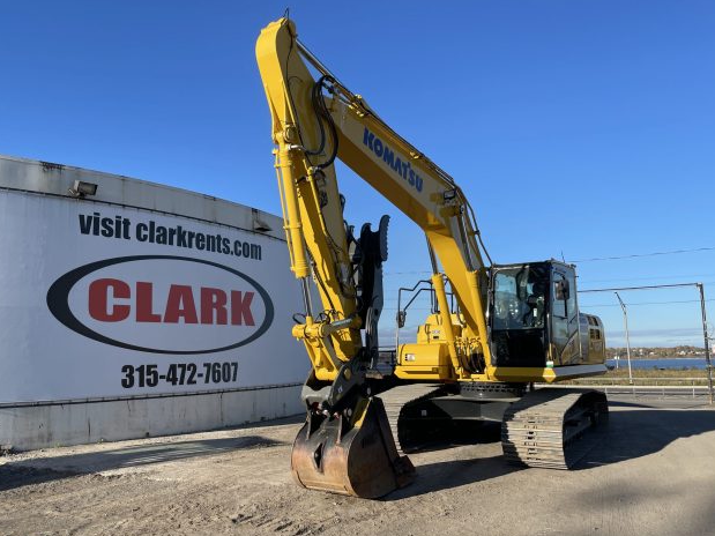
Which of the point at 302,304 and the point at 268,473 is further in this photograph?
the point at 302,304

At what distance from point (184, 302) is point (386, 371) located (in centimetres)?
465

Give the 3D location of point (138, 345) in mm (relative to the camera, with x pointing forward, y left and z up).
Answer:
(12430, 4498, -1598)

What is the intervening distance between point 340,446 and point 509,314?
16.3 feet

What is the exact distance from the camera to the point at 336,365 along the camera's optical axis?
6.65m

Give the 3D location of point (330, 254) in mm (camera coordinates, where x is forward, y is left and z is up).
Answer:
(7069, 308, 152)

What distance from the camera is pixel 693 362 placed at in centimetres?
5788

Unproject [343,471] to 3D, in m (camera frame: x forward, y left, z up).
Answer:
(6.31, 0.14, -2.11)

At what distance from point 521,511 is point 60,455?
7934mm

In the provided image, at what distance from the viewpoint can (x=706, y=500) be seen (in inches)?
272

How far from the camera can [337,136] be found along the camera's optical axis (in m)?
7.64

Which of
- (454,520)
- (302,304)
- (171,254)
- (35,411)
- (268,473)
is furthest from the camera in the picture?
(302,304)

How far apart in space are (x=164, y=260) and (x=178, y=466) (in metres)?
5.15

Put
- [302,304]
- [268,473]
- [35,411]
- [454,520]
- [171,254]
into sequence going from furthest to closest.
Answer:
[302,304] → [171,254] → [35,411] → [268,473] → [454,520]

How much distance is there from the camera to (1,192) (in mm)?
11181

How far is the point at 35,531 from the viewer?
233 inches

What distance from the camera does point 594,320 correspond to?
1264 cm

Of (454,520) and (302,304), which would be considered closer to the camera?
(454,520)

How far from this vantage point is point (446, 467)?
8.78m

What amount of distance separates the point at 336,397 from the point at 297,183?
241 centimetres

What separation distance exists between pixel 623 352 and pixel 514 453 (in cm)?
3223

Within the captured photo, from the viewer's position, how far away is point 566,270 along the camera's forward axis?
10982 mm

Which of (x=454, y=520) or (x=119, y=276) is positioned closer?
(x=454, y=520)
